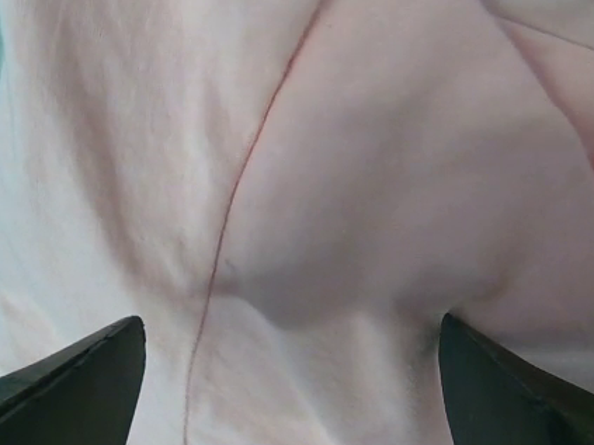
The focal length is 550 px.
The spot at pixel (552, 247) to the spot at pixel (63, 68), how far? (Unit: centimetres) ~13.4 centimetres
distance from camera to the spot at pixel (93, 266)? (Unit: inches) ~6.7 inches
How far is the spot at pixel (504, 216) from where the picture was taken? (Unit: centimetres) ~12.6 centimetres
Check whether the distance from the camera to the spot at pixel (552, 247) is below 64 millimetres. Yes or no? no
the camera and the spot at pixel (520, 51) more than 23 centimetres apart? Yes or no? no
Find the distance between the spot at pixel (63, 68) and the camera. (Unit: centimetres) ~15.4 centimetres
